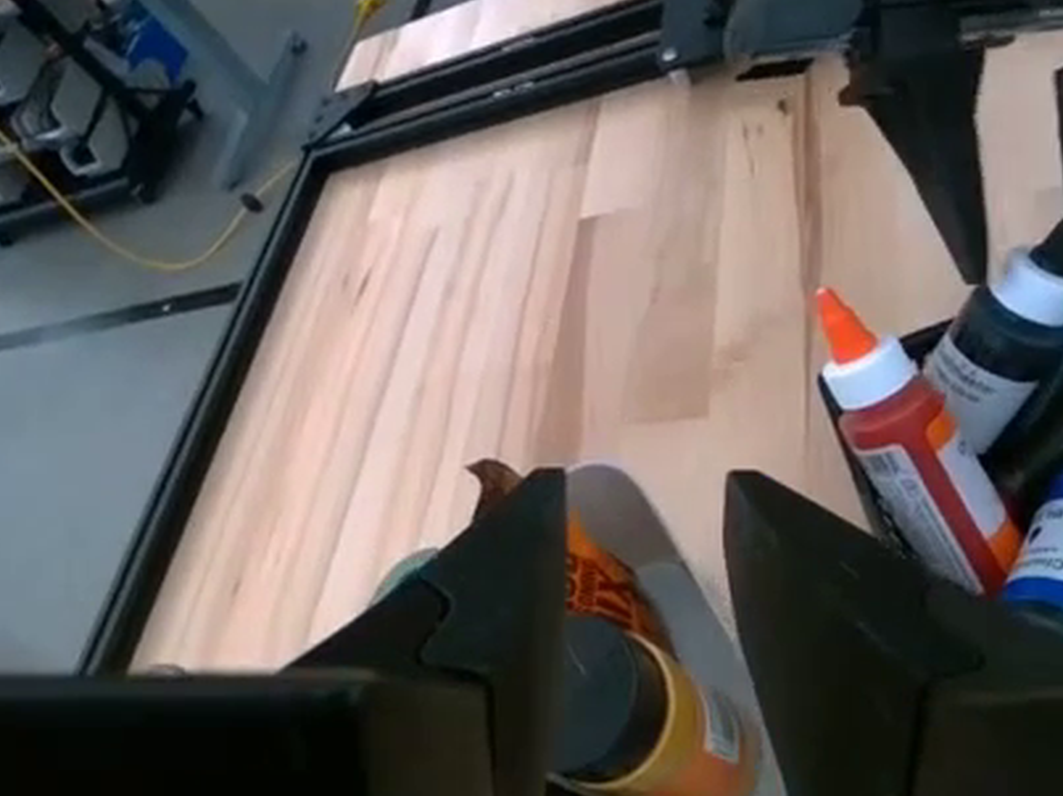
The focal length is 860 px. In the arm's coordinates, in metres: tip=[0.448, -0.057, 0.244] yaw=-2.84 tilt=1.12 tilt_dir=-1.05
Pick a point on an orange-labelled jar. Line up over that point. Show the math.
Orange-labelled jar: pixel (642, 707)
Where the gripper would land: below the image
Gap right in the image ≈ -0.052 m
Gap up in the image ≈ 0.029 m
Image right, in the arm's axes = (cos(yaw), sin(yaw)) = (cos(-2.84), sin(-2.84)) = (-0.955, -0.297)
Image up, in the arm's axes = (-sin(yaw), cos(yaw)) = (0.297, -0.955)
Move = gap right × image right + gap up × image up = -0.052 × (-0.955, -0.297) + 0.029 × (0.297, -0.955) = (0.058, -0.012) m
Goal = tip + move = (0.448, -0.057) + (0.058, -0.012) = (0.506, -0.069) m
Distance to move = √(0.058² + (-0.012)²) = 0.059 m
Lined up before the move (within 0.02 m)? 0.059 ≥ 0.02, so no
